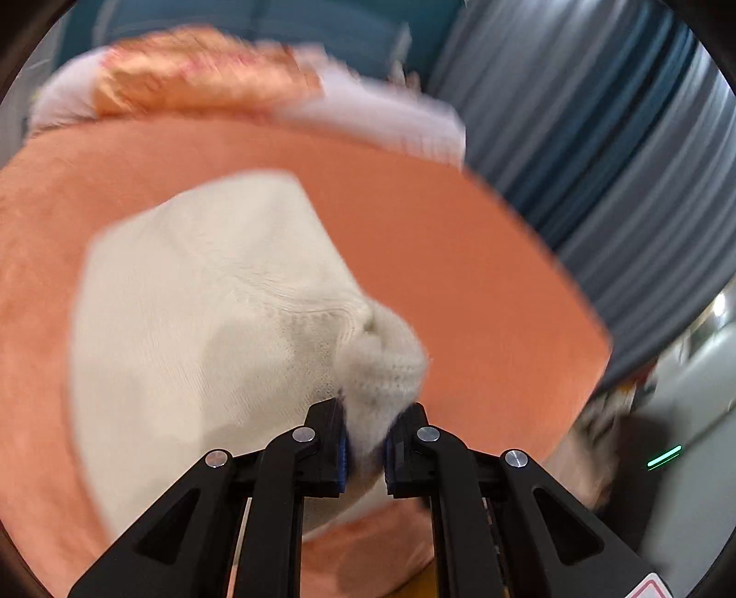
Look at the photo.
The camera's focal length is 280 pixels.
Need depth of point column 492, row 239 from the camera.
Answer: 71.4 centimetres
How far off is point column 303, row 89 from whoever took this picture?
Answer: 60.8 centimetres
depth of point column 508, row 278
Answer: 60.4 centimetres
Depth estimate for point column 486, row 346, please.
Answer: 40.6 centimetres
